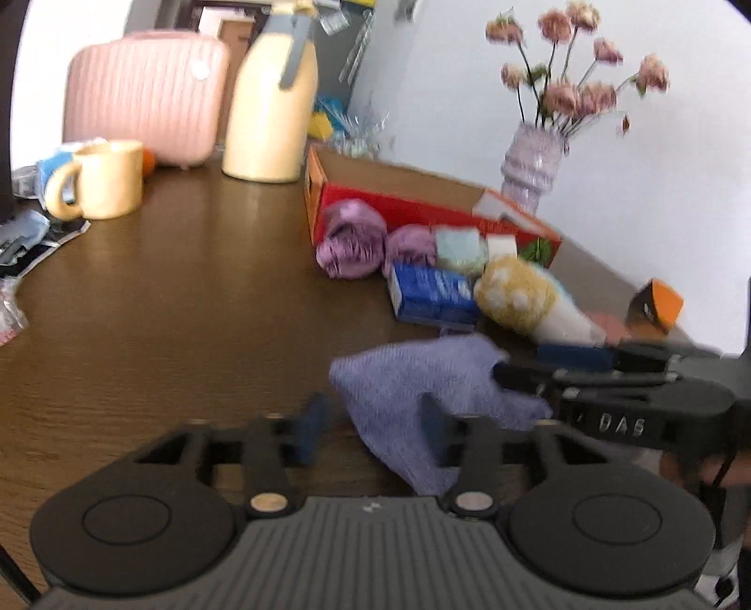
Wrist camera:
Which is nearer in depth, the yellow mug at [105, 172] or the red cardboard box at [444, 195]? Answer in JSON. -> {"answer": "yellow mug"}
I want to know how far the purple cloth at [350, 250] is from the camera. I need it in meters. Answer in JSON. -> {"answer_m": 0.30}
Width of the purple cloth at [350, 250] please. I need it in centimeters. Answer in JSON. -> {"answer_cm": 6}
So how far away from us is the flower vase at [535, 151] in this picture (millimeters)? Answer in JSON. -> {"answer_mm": 680}
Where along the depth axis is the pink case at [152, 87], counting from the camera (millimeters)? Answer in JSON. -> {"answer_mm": 390}
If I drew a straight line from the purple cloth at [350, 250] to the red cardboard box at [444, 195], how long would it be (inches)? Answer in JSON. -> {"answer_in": 14}
